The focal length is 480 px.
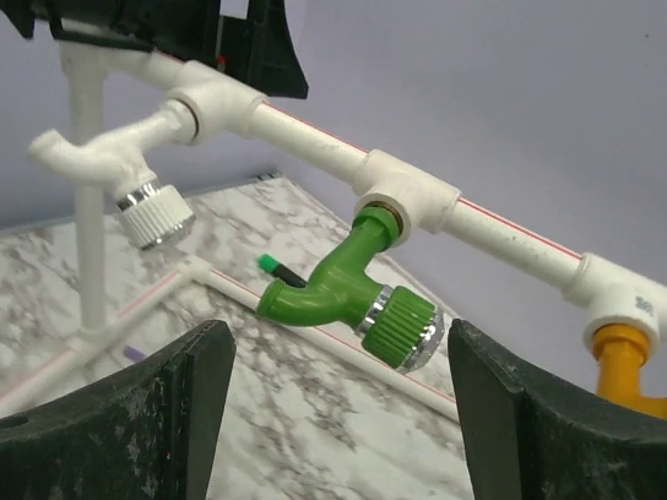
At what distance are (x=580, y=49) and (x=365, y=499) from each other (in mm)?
601

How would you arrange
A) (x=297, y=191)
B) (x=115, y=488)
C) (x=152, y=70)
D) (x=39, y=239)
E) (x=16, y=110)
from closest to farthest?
(x=115, y=488) < (x=152, y=70) < (x=16, y=110) < (x=39, y=239) < (x=297, y=191)

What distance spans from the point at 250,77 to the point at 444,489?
50.6 centimetres

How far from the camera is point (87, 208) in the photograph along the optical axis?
466 mm

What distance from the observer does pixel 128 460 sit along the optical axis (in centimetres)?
8.2

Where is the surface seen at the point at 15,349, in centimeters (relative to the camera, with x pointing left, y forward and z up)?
(37.3, 57.2, -11.8)

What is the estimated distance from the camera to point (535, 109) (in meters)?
0.651

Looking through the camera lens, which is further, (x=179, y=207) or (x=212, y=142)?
(x=212, y=142)

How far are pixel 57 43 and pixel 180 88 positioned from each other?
47.1cm

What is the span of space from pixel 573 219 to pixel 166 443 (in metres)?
0.673

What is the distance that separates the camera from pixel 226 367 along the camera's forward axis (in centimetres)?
14.2

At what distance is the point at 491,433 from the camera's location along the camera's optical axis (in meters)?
0.100

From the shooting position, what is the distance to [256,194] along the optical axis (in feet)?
3.180

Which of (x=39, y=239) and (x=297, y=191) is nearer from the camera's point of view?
(x=39, y=239)

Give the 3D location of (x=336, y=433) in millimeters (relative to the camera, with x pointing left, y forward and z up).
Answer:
(-4, 591, -229)

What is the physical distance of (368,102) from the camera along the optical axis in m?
0.861

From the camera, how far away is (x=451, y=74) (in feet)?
2.391

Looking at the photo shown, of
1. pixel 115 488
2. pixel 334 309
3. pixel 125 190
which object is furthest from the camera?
pixel 125 190

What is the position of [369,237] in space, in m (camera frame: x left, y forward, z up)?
(-0.020, 0.263, 0.007)

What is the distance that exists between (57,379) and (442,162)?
616 millimetres

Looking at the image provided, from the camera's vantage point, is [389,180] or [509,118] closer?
[389,180]

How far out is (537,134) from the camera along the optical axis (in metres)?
0.659

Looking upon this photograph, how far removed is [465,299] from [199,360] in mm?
758
